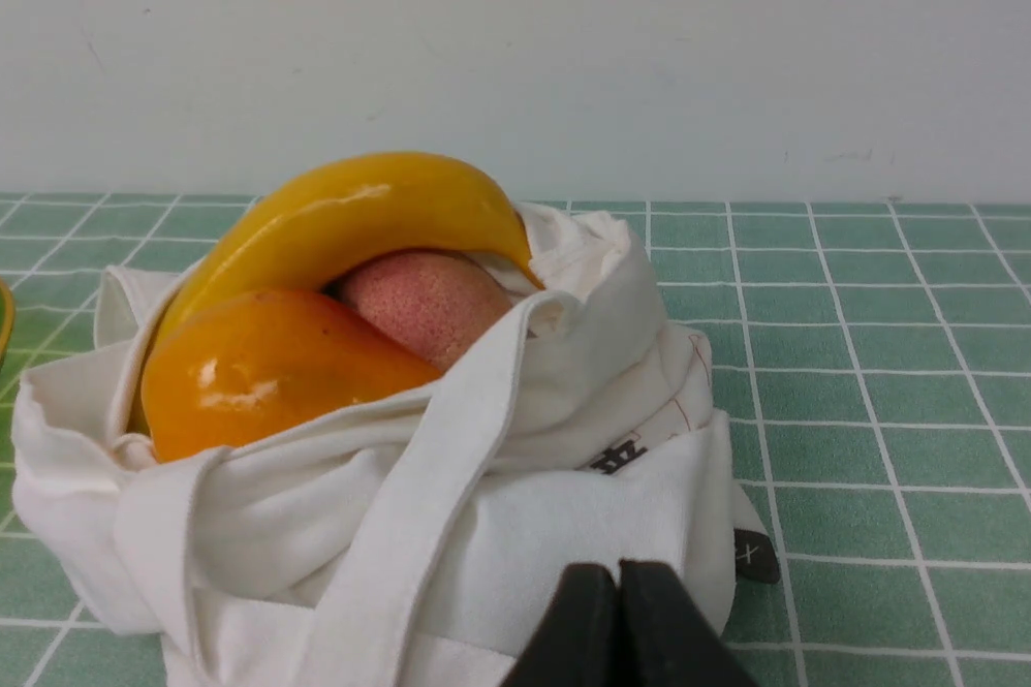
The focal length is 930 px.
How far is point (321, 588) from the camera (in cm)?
25.4
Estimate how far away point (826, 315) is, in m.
0.478
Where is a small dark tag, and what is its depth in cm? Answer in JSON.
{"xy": [755, 554], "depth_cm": 32.5}
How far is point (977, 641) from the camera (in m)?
0.312
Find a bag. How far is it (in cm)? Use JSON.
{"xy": [319, 518], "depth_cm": 25.3}
